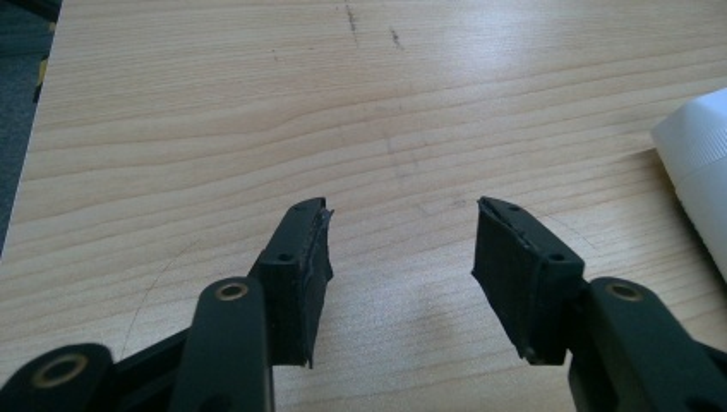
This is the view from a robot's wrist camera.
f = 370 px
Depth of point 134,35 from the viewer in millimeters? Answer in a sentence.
The camera is separated from point 134,35 by 192 millimeters.
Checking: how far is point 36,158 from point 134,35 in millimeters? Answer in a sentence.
Between point 36,158 and point 134,35, the distance is 81 millimeters.
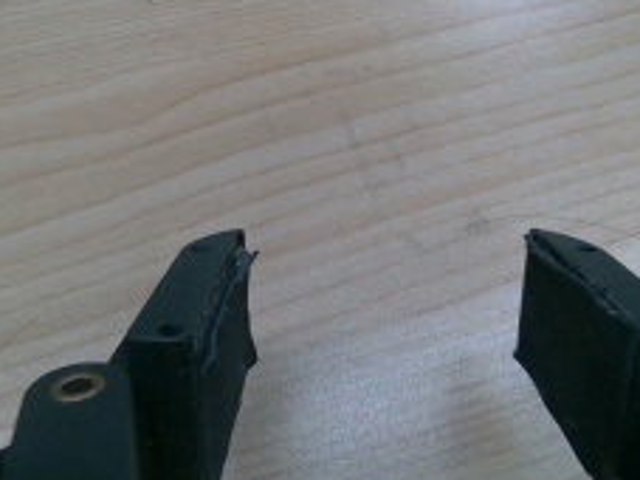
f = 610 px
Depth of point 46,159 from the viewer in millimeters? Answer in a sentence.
The camera is separated from point 46,159 by 154 millimeters.
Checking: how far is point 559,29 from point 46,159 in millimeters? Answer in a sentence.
Between point 559,29 and point 46,159, the distance is 143 millimeters.
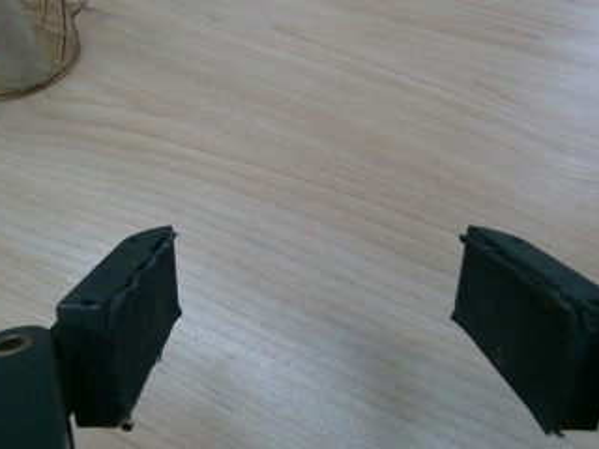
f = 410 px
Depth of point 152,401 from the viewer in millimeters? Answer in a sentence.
The camera is separated from point 152,401 by 123 millimeters.
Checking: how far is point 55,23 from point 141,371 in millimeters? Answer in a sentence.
Between point 55,23 and point 141,371, the distance is 191 millimeters.
